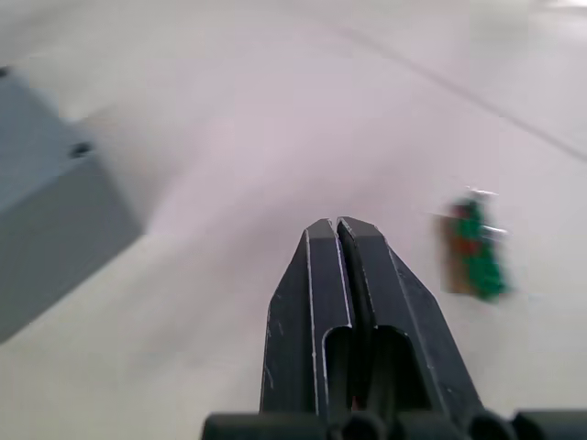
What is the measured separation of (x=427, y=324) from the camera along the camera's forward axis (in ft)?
0.207

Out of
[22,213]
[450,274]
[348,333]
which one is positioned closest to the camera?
[348,333]

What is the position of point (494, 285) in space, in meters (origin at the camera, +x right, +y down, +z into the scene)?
(0.085, 0.029, 0.151)

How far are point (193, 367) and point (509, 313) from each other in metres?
0.132

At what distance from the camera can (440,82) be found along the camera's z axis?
0.238 meters

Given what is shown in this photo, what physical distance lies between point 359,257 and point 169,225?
12.2 cm

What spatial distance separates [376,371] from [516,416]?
22mm

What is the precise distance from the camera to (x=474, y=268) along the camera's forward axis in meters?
0.160

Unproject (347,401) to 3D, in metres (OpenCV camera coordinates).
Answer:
(0.009, 0.033, 0.064)

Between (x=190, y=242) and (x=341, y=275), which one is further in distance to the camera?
(x=190, y=242)

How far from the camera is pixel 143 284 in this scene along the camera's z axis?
6.12 inches

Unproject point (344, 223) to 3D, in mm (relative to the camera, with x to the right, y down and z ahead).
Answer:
(13, 2, 90)

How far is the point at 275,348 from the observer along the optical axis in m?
0.061

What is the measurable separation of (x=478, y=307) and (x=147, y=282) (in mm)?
143

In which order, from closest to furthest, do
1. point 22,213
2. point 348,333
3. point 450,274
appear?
point 348,333
point 22,213
point 450,274

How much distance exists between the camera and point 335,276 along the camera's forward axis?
0.071m

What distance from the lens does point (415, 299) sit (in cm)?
6.7

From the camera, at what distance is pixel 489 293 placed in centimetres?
15.6

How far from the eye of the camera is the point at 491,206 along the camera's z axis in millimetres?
182

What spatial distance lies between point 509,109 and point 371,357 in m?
0.224

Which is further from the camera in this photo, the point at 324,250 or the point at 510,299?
the point at 510,299

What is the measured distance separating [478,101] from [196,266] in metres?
0.200

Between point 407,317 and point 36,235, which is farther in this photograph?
point 36,235
